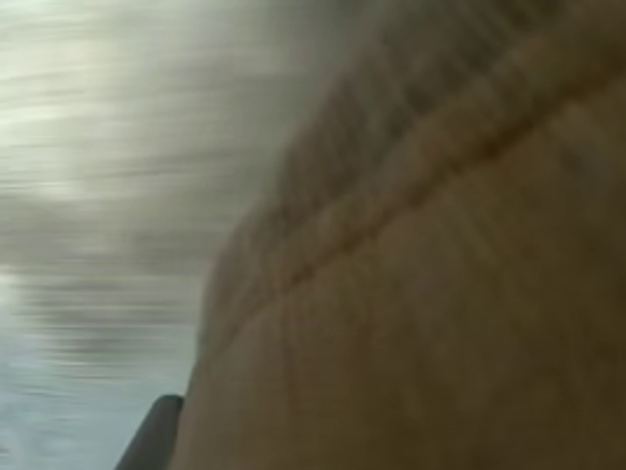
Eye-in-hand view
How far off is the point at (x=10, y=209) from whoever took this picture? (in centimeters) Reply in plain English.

Depth: 22.5 cm.

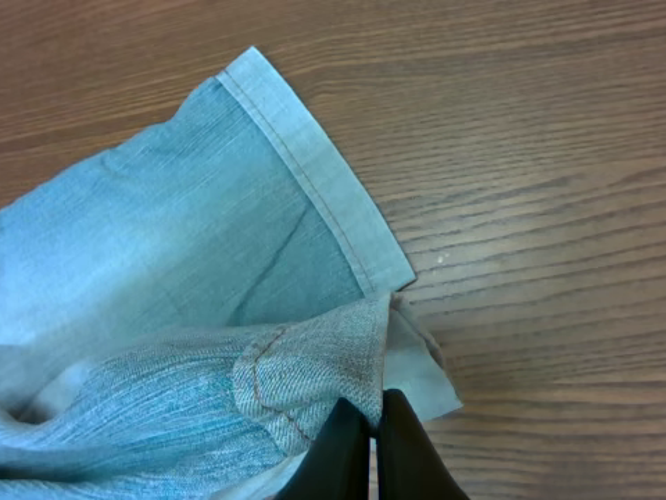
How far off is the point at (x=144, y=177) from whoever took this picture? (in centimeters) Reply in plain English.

Depth: 33.7 cm.

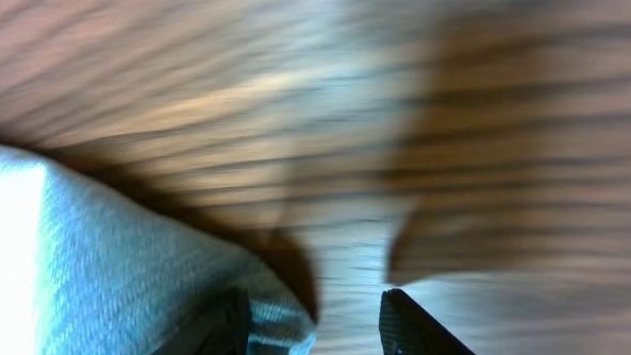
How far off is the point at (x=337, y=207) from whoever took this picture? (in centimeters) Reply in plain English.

Depth: 10.0 cm.

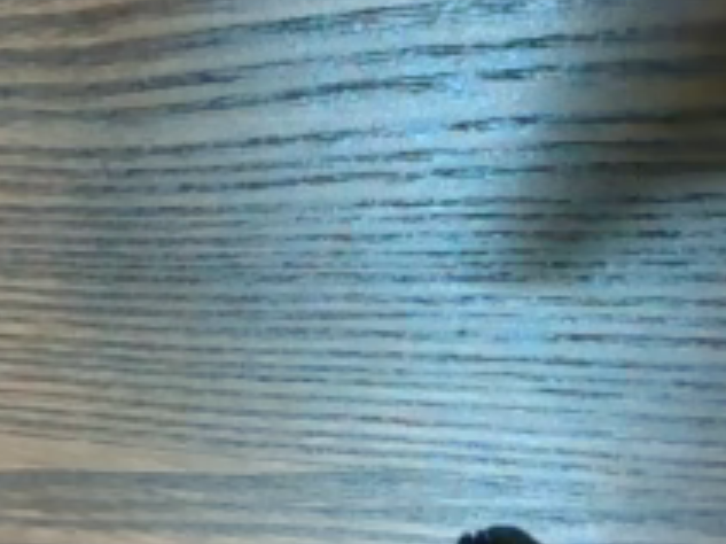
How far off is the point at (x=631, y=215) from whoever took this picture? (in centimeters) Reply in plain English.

Depth: 10.2 cm.

